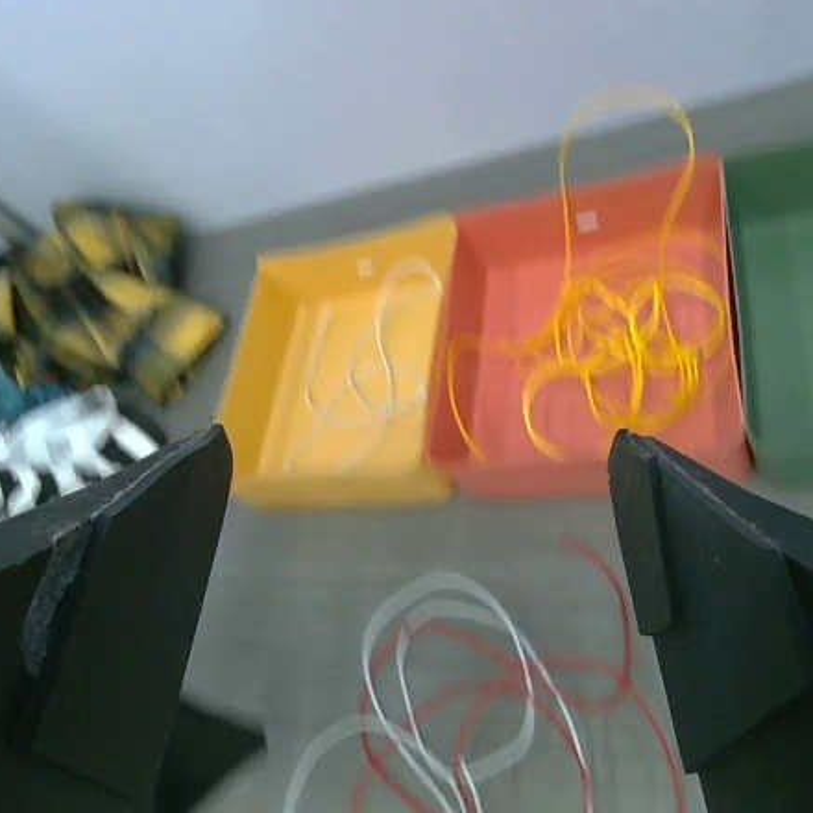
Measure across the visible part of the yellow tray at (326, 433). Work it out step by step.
Real span: about 20.6 cm
Edges: (334, 503), (339, 242)
Span in the image = sqrt((339 - 334)^2 + (503 - 242)^2) = 261 px
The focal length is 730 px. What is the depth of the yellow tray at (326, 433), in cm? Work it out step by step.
Distance from the camera = focal length * real span / span in the image = 730 * 20.6 / 261 = 57.6 cm
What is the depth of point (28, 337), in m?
0.664
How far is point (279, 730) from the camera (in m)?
0.456
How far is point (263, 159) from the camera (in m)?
0.692
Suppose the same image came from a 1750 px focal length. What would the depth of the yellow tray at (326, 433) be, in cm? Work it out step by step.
Distance from the camera = focal length * real span / span in the image = 1750 * 20.6 / 261 = 138.1 cm
